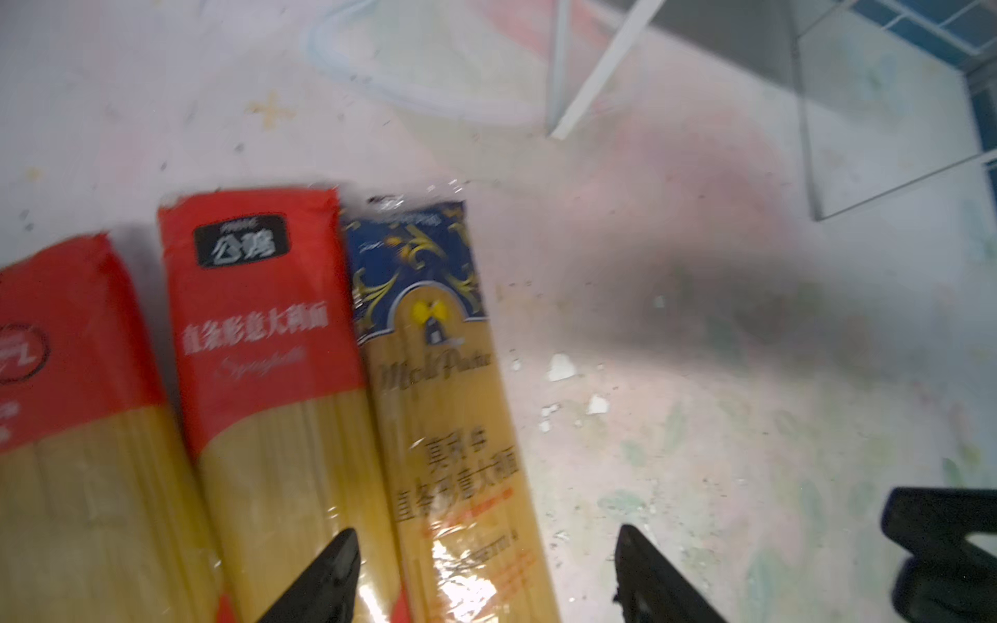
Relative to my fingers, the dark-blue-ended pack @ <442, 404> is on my left.
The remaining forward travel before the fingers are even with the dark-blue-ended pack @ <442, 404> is 0.084 meters.
